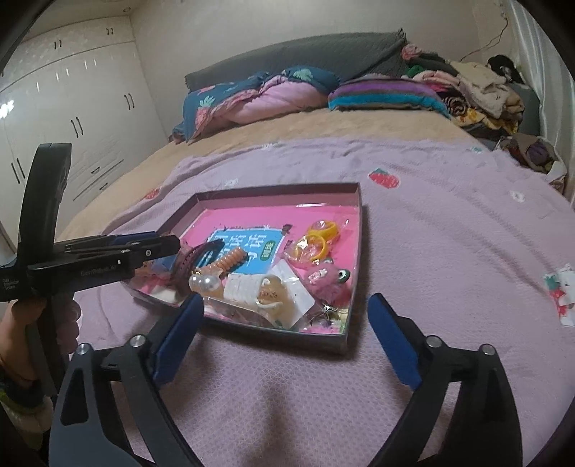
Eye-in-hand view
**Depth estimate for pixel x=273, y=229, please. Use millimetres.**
313 mm

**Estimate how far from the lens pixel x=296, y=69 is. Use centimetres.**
101.4 cm

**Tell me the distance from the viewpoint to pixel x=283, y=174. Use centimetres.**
43.9 cm

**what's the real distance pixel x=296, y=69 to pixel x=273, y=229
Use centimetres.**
119.3 cm

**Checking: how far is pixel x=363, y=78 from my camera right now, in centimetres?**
89.5 cm

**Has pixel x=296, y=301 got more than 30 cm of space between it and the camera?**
nope

